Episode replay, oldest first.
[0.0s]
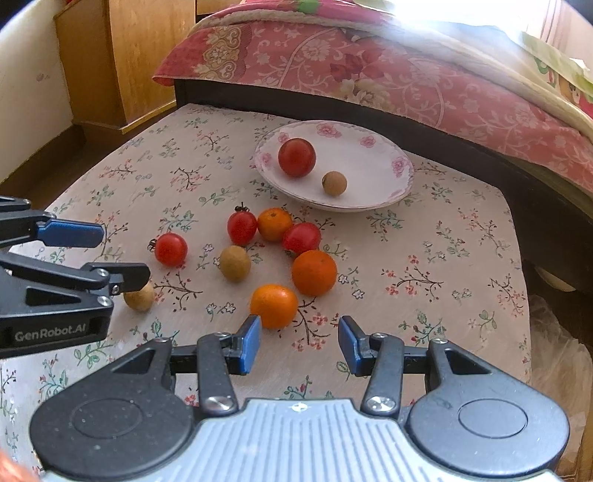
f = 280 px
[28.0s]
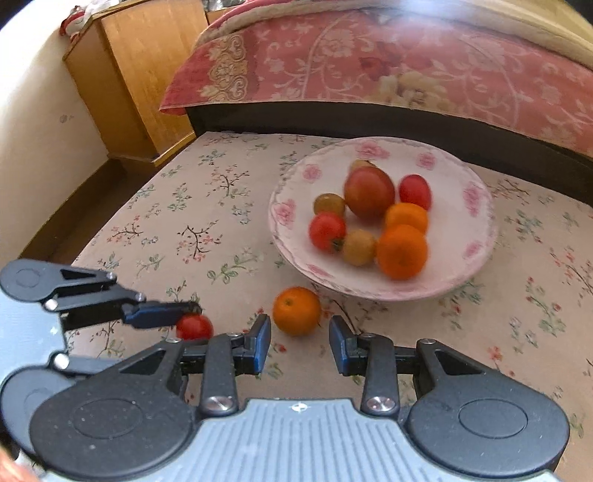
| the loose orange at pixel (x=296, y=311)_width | 31 mm |
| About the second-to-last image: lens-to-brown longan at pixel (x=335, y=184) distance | 277 mm |
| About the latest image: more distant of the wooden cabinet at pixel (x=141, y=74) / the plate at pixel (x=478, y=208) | the wooden cabinet |
